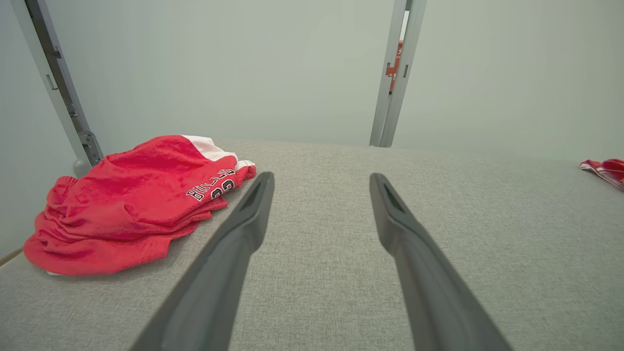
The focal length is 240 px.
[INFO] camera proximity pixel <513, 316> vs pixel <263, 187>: Pixel <263, 187>.
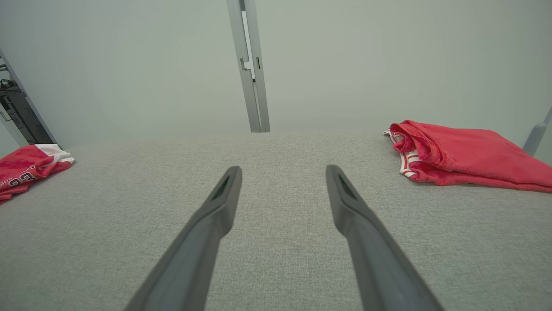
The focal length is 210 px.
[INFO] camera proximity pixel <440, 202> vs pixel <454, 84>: Pixel <440, 202>.
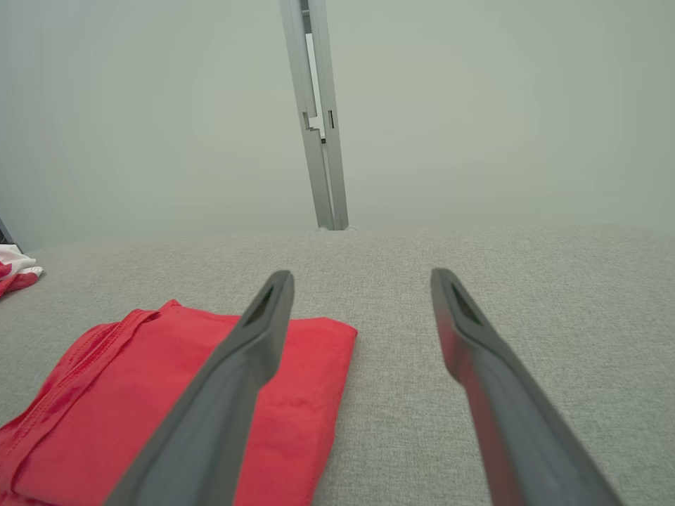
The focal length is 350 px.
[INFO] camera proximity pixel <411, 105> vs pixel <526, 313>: Pixel <526, 313>.
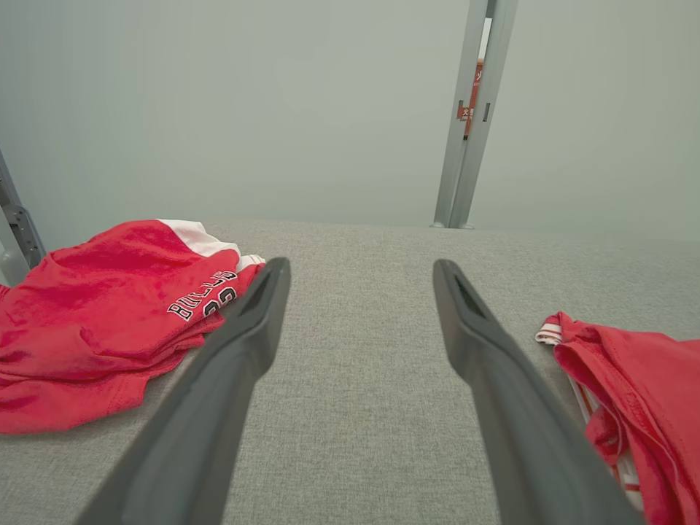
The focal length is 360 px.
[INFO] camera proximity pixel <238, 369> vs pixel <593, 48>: Pixel <238, 369>.
